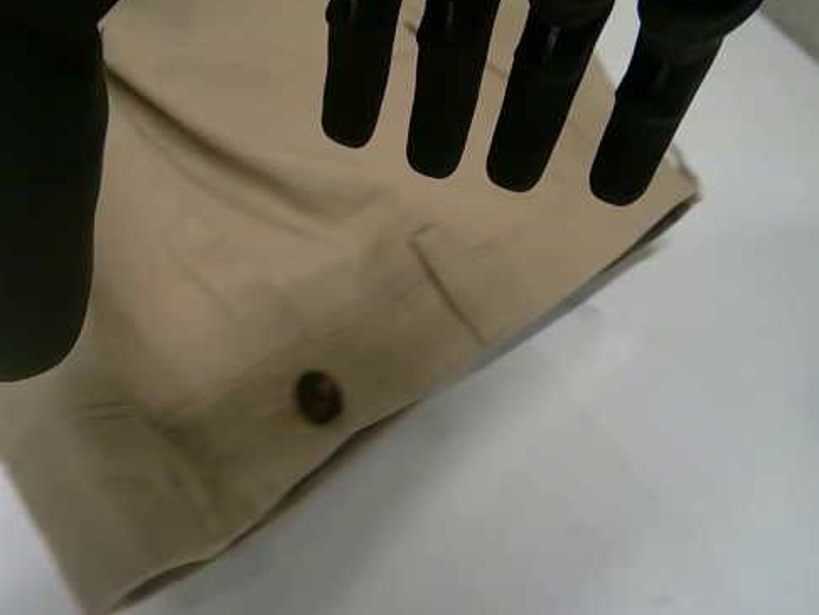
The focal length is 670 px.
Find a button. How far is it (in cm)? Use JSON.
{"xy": [319, 395], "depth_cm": 25.3}
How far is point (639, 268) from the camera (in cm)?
36.0
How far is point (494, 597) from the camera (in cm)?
23.5
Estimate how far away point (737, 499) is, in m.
0.297
